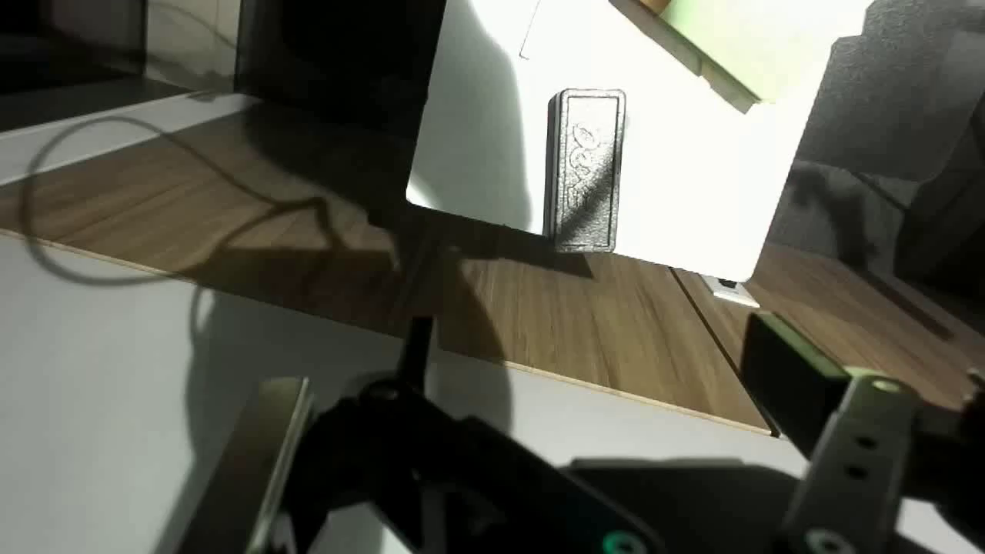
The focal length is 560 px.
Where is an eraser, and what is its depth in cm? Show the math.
Position in the image: (587, 172)
Opposite edges: (580, 252), (587, 89)
Size in the image = sqrt((587 - 580)**2 + (252 - 89)**2) = 163 px
True size ~ 13.0 cm
Distance from the camera = focal length * true size / size in the image = 560 * 13.0 / 163 = 44.7 cm
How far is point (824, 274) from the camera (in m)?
1.328
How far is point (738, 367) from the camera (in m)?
0.755
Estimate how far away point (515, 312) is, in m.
0.727
